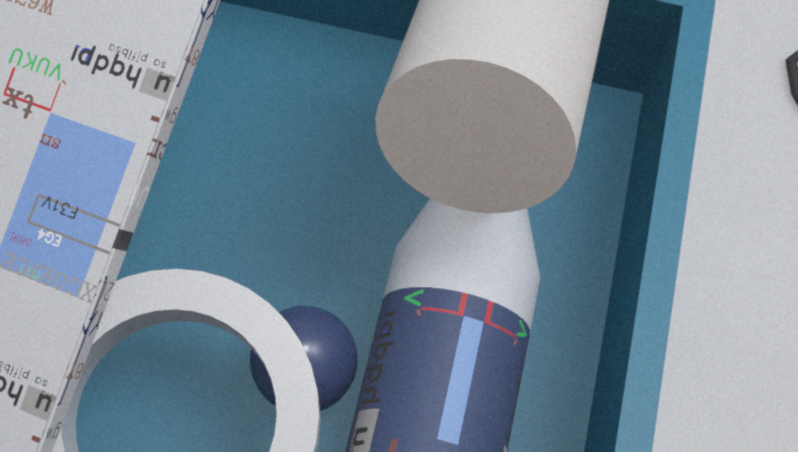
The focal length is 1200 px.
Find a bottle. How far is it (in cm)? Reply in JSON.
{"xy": [450, 335], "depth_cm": 44.3}
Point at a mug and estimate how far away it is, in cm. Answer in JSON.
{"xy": [490, 99], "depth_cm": 38.2}
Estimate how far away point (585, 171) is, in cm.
54.0
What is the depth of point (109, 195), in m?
0.41
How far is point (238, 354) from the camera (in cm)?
49.9
